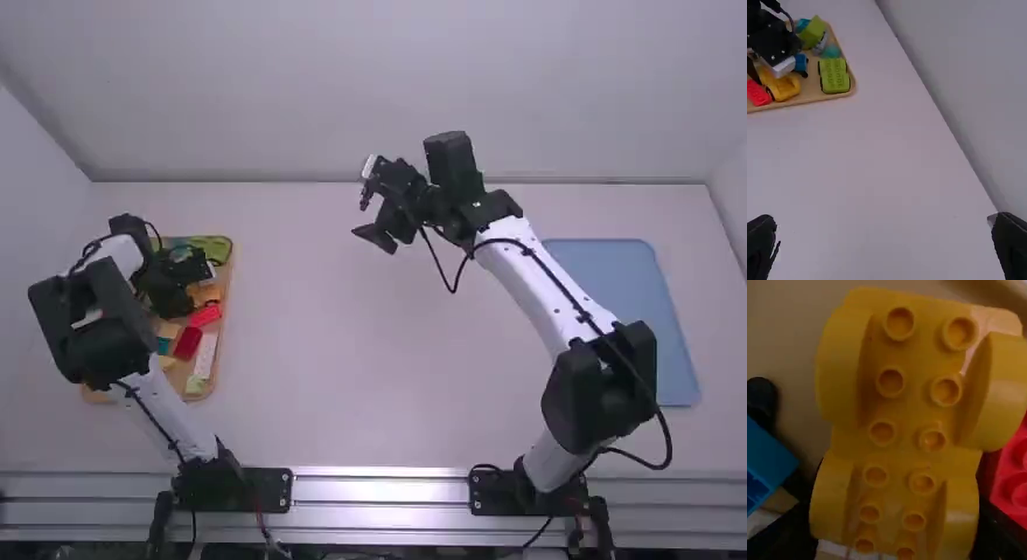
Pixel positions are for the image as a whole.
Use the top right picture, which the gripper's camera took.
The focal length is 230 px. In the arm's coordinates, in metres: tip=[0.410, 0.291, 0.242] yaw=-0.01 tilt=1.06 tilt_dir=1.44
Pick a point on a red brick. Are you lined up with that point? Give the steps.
Red brick: at (754, 92)
Going straight down, the gripper lands at: (846, 275)
Offset right in the picture ≈ -0.203 m
Offset up in the picture ≈ 0.302 m
Picture right, in the arm's axes = (cos(yaw), sin(yaw)) = (cos(-0.01), sin(-0.01)) = (1.000, -0.010)
Picture up, in the arm's axes = (-sin(yaw), cos(yaw)) = (0.010, 1.000)
Move = offset right × picture right + offset up × picture up = -0.203 × (1.000, -0.010) + 0.302 × (0.010, 1.000) = (-0.200, 0.304) m
Goal = tip + move = (0.410, 0.291) + (-0.200, 0.304) = (0.210, 0.595) m
Distance to move = √((-0.200)² + 0.304²) = 0.364 m
Lined up (within 0.02 m)? 0.364 ≥ 0.02, so no
